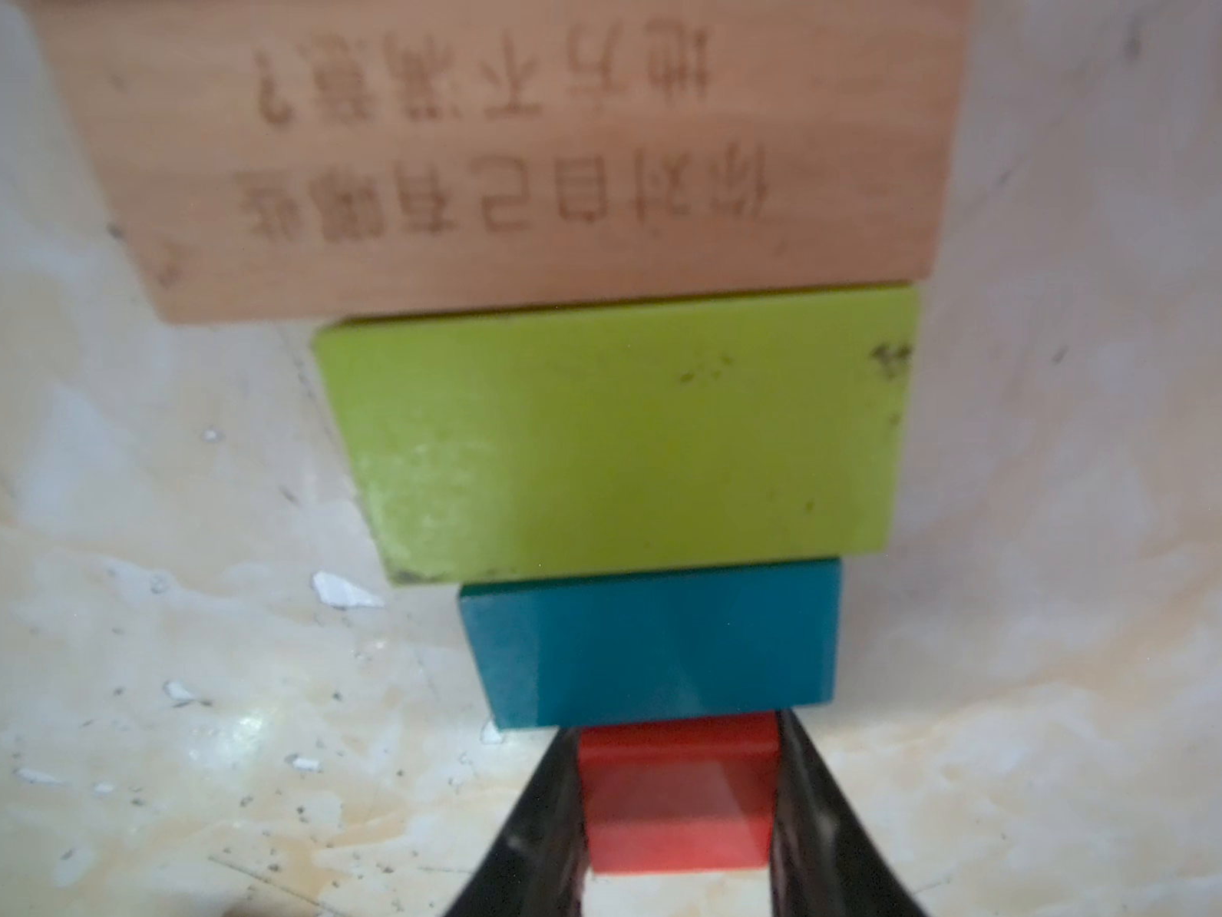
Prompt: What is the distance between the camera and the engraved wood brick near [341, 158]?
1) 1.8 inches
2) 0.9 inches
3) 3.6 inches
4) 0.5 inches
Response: 1) 1.8 inches

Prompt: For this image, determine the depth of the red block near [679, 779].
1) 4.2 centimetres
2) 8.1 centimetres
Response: 2) 8.1 centimetres

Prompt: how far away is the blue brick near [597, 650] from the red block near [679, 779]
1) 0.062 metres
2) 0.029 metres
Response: 2) 0.029 metres

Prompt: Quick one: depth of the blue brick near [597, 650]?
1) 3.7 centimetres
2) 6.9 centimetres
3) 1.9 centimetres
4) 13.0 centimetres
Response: 2) 6.9 centimetres

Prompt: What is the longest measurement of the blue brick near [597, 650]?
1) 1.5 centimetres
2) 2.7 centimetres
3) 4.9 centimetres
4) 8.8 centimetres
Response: 3) 4.9 centimetres

